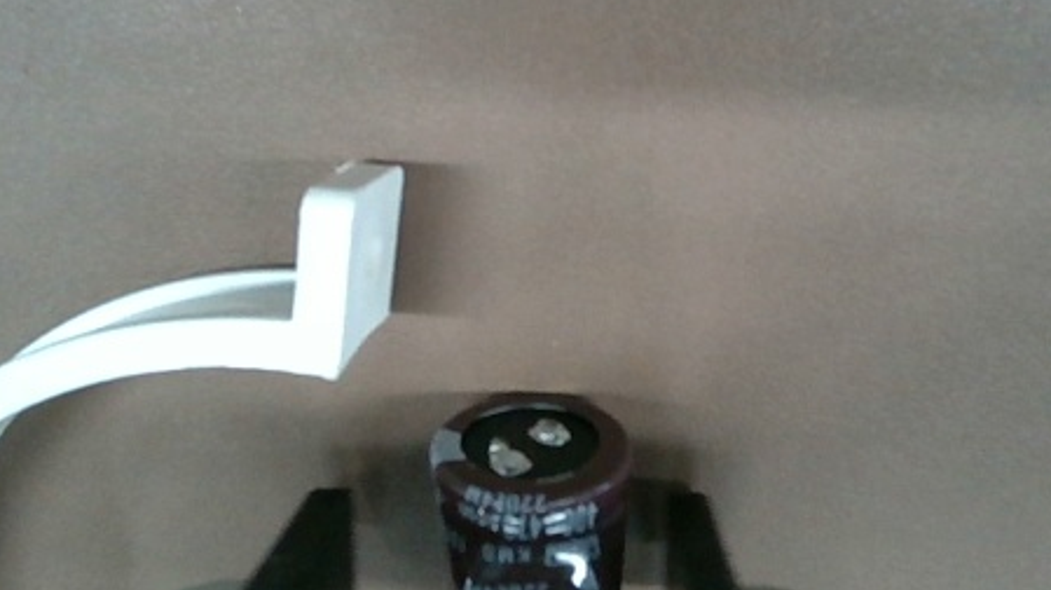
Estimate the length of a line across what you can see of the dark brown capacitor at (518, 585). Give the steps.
Physical size ~ 2.5 cm
Opposite edges: (455, 585), (621, 585)
Apparent size = 621 - 455 = 166 px
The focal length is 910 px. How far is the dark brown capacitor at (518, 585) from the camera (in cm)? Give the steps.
Depth = focal length * physical size / apparent size = 910 * 2.5 / 166 = 13.7 cm
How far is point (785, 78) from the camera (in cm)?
13.3
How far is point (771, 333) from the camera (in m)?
0.145
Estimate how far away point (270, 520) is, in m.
0.162
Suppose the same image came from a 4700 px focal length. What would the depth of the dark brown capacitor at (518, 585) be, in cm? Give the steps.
Depth = focal length * physical size / apparent size = 4700 * 2.5 / 166 = 70.8 cm
